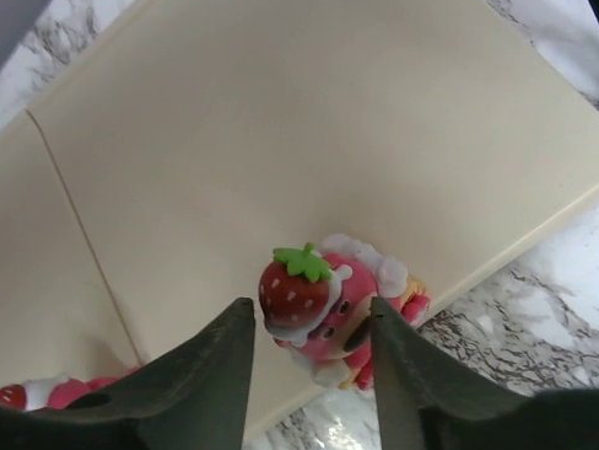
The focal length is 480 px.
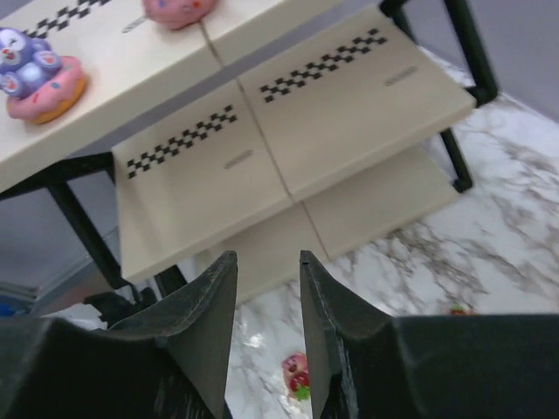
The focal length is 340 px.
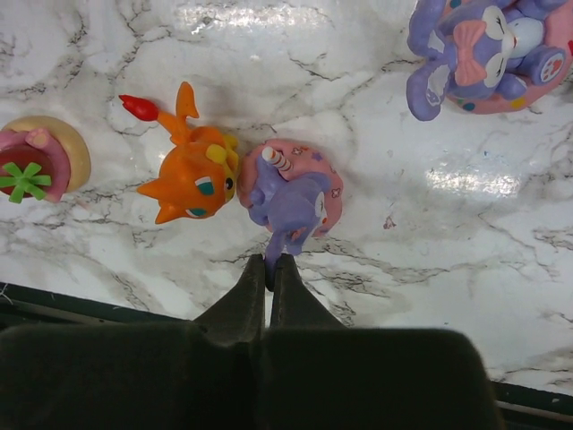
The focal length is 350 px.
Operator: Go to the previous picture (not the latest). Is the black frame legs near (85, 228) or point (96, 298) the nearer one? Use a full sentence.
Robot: Weighing the black frame legs near (85, 228) against point (96, 298) for camera distance, the nearer is the black frame legs near (85, 228).
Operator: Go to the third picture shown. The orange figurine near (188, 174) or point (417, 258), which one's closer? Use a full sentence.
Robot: When point (417, 258) and the orange figurine near (188, 174) are compared by distance to the camera, the closer is the orange figurine near (188, 174).
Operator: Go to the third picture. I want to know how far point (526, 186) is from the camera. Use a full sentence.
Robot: Relative to the camera, point (526, 186) sits at a depth of 0.189 metres.
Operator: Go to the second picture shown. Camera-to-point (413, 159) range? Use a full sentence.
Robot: In camera coordinates, point (413, 159) has a depth of 0.596 metres.
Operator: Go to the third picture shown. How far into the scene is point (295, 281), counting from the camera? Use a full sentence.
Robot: The distance from the camera to point (295, 281) is 0.111 metres.
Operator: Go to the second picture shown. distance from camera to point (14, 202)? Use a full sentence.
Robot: Looking through the camera, point (14, 202) is about 0.631 metres away.
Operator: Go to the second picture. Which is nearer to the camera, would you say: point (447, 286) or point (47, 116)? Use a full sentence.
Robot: Of point (447, 286) and point (47, 116), the shallower in depth is point (47, 116).
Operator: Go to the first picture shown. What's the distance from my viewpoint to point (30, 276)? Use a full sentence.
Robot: The estimated depth of point (30, 276) from the camera is 0.281 metres.
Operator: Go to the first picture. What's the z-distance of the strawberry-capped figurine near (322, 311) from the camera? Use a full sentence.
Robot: From where the picture was taken, the strawberry-capped figurine near (322, 311) is about 0.141 metres away.
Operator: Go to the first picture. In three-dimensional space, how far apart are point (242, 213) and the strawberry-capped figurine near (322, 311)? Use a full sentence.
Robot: Measured point to point, point (242, 213) and the strawberry-capped figurine near (322, 311) are 0.101 metres apart.
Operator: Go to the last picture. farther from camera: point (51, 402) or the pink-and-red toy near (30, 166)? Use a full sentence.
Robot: Of point (51, 402) and the pink-and-red toy near (30, 166), the one farther from the camera is the pink-and-red toy near (30, 166).
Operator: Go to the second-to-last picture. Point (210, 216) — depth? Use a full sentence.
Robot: The camera's distance to point (210, 216) comes out to 0.419 metres.
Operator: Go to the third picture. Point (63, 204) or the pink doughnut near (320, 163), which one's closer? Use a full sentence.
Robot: Out of the pink doughnut near (320, 163) and point (63, 204), closest to the camera is the pink doughnut near (320, 163).
